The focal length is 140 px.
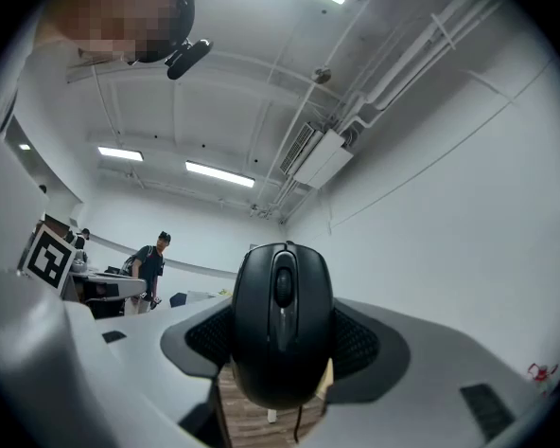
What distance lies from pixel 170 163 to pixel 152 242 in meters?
1.748

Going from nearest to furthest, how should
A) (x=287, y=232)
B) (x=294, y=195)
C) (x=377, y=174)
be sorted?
(x=377, y=174) → (x=294, y=195) → (x=287, y=232)

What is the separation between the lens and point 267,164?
2642 mm

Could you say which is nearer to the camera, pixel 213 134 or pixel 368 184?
pixel 368 184

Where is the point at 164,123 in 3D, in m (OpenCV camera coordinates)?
(-2.010, -1.757, 1.787)

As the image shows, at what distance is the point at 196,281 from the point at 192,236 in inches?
39.62

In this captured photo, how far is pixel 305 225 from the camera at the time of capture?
289.7 centimetres

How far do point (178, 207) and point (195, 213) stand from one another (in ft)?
1.479

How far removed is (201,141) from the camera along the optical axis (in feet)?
7.150

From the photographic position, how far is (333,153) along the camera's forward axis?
1.715 metres

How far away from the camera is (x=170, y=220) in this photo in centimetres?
283.0

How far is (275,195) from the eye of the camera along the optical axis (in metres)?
3.262

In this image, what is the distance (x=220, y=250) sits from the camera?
10.044 feet

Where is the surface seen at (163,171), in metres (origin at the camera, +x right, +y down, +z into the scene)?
(-2.628, -1.188, 2.604)

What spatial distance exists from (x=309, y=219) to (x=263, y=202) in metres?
1.248

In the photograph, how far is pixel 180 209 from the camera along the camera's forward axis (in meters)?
2.996

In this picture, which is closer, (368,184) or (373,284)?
(373,284)

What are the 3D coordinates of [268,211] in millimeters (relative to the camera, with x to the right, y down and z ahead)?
(-293, -305, 3516)

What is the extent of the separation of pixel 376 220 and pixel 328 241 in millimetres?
831

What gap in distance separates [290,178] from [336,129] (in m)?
1.210

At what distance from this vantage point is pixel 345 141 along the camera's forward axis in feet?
5.155

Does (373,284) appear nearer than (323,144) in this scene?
Yes

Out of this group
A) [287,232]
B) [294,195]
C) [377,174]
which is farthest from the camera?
[287,232]
